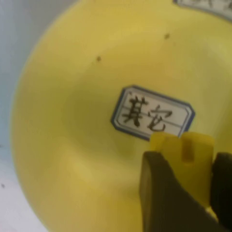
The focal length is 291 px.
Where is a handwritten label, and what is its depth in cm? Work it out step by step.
Location: (152, 116)
Endpoints: (116, 104), (188, 129)
Size in pixels = sqrt((188 - 116)^2 + (129 - 104)^2) = 76 px
Real size ≈ 3.8 cm
Depth = focal length * real size / size in pixels = 291 * 3.8 / 76 = 14.5 cm
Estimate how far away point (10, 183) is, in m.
0.168
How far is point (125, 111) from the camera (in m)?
0.149
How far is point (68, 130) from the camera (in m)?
0.150
